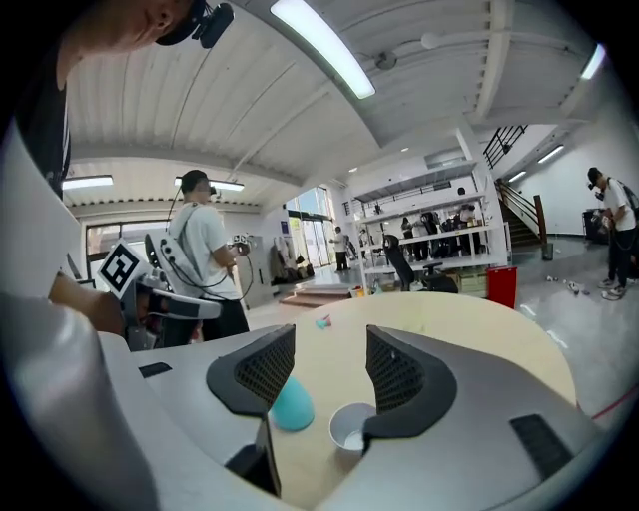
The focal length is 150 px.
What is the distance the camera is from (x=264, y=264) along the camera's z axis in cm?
405.6

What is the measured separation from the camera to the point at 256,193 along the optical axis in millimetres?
3604

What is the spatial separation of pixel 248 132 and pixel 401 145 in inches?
97.22

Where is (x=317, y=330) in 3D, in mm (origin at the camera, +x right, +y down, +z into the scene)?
(-36, 325, 602)

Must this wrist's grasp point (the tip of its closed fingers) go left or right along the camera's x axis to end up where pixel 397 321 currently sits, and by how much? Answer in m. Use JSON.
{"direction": "right", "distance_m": 0.294}

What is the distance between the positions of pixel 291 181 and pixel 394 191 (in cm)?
217.5

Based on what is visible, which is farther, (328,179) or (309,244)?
(309,244)

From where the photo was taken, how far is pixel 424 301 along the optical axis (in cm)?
64.1

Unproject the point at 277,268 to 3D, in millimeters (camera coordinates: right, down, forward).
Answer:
(-1565, 459, 4725)

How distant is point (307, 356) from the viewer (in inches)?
17.08

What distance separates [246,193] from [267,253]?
194.5 cm

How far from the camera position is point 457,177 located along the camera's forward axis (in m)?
1.737

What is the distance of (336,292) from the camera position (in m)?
3.067

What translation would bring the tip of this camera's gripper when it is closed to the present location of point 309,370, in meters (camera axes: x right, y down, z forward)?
(-0.040, 0.277, 0.258)

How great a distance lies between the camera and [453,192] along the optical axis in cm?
511.0

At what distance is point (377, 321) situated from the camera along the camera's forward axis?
1.889 ft

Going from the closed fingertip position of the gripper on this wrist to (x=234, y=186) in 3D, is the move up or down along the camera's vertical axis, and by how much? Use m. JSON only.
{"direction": "up", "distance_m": 1.287}

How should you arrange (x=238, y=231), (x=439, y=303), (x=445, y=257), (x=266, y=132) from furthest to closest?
(x=238, y=231)
(x=445, y=257)
(x=266, y=132)
(x=439, y=303)

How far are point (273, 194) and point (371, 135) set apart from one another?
2.984 meters

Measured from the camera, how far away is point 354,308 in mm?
760

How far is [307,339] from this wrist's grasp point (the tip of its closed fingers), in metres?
0.519

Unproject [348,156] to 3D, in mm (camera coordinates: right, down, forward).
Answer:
(452, -1908, 2591)

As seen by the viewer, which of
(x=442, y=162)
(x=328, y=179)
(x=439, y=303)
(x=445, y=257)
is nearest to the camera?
(x=439, y=303)

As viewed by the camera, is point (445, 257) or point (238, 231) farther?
point (238, 231)

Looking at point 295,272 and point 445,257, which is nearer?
point 445,257

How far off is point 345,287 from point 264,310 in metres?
2.014

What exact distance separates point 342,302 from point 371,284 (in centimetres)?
181.1
